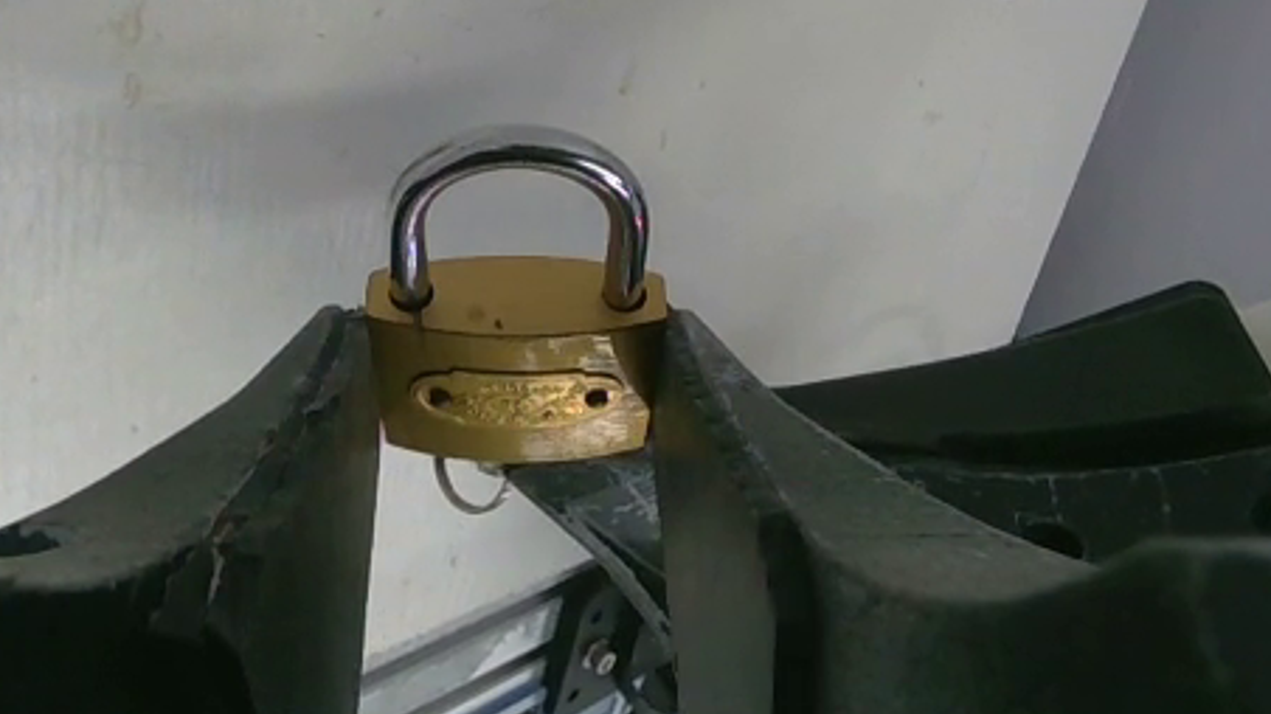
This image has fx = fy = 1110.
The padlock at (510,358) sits 0.135 m from the camera.
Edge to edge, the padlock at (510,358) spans 0.038 m.
